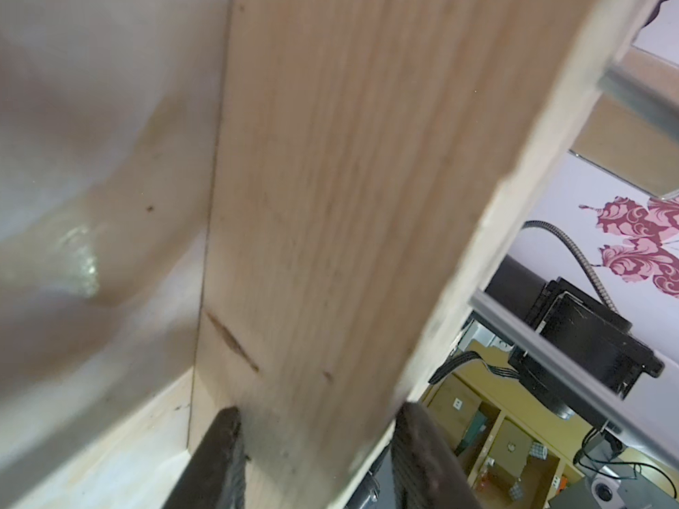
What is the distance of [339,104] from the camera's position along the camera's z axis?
0.173ft

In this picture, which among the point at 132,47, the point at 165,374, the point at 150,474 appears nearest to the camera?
the point at 132,47

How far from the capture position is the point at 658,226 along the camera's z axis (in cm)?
64.0

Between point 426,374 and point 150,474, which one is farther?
point 150,474

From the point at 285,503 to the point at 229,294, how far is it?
0.047 metres

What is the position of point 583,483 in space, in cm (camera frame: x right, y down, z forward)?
(44.3, 38.2, 94.2)

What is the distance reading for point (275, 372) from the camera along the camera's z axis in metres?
0.087

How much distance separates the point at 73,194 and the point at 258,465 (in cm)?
7.5

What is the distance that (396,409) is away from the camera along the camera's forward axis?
0.076 m

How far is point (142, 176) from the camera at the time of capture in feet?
0.196

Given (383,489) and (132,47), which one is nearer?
(132,47)

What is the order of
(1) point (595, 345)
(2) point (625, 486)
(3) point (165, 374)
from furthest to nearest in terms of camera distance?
1. (2) point (625, 486)
2. (1) point (595, 345)
3. (3) point (165, 374)

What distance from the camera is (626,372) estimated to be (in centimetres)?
38.2

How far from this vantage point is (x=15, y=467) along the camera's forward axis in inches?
2.93

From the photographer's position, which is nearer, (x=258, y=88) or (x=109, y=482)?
(x=258, y=88)

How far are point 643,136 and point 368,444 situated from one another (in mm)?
200

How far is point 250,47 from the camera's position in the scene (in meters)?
0.056

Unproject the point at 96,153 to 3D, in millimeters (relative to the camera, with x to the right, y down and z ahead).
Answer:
(-29, -11, 52)

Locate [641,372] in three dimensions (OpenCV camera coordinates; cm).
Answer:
(22.8, 8.0, 38.0)

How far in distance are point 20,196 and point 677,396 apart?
44.5 cm

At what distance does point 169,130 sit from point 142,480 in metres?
0.094

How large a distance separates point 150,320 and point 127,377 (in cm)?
1.2

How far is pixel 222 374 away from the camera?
101 millimetres
